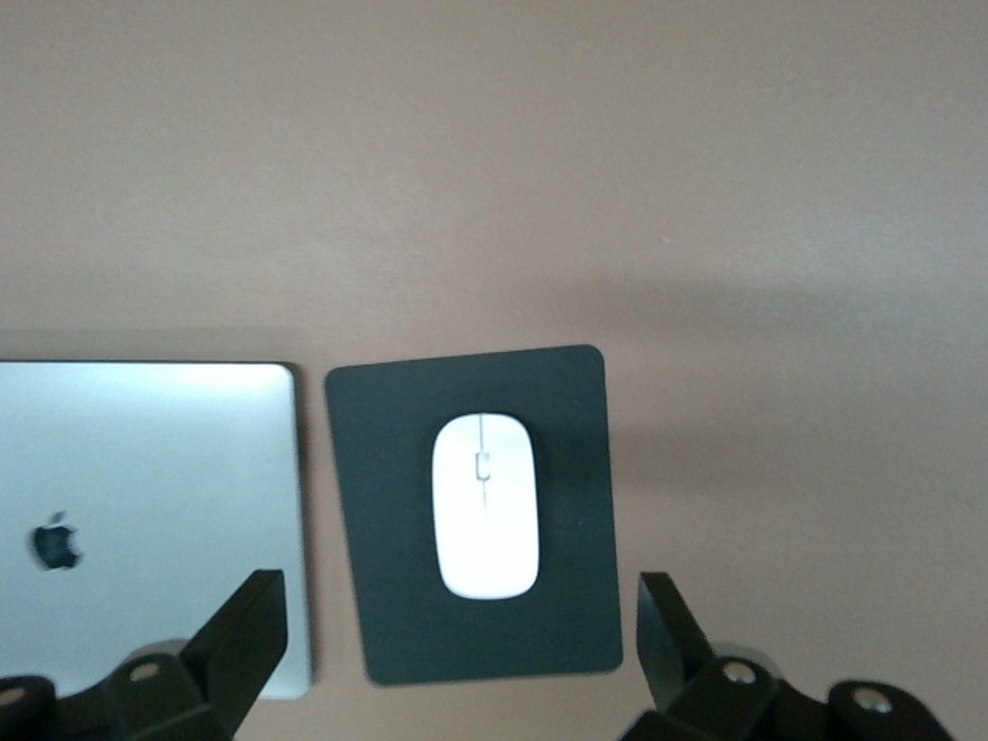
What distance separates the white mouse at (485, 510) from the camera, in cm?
34.9 cm
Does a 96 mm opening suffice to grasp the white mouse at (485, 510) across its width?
yes
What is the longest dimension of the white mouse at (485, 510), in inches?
4.5 in
